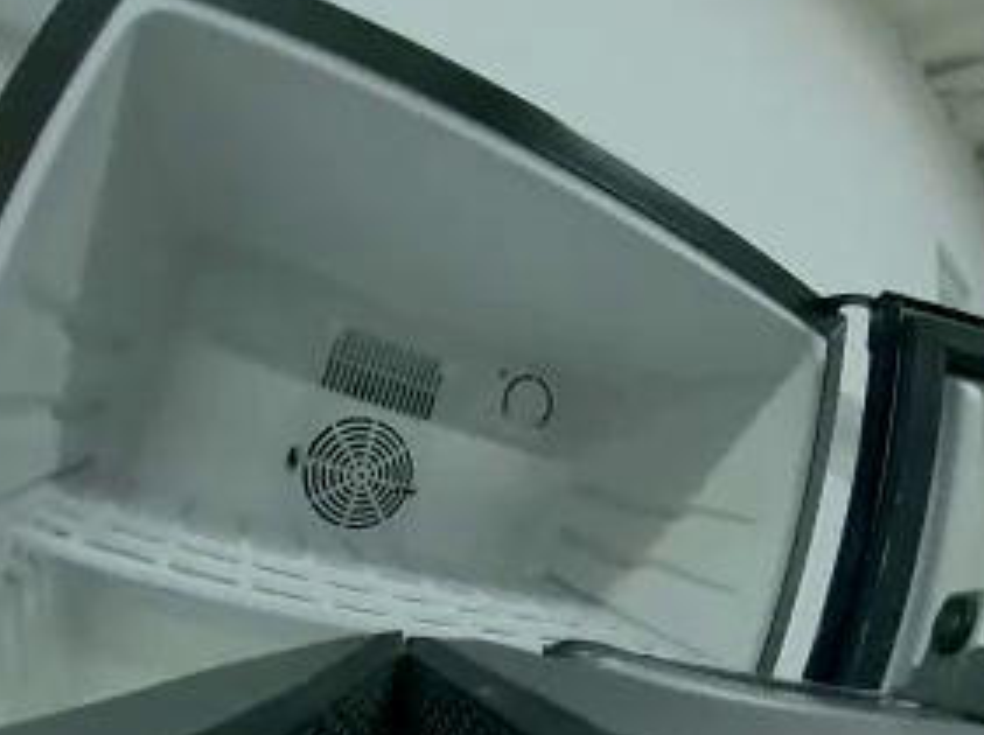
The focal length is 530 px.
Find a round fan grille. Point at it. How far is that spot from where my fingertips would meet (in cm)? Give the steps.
Where the fingertips would meet: pixel (456, 607), depth ≈ 11.0 cm
Round fan grille: pixel (348, 481), depth ≈ 36.0 cm
Ahead = object depth − fingertip depth = 36.0 − 11.0 = 25.0 cm
Right of the fingertips ≈ -5.8 cm
Down from the fingertips ≈ 2.8 cm
Total distance = √(ahead² + right² + down²) = √(25.0² + (-5.8)² + 2.8²) = 25.8 cm
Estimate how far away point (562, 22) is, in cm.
54.1
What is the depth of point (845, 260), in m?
0.67
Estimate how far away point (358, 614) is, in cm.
20.4
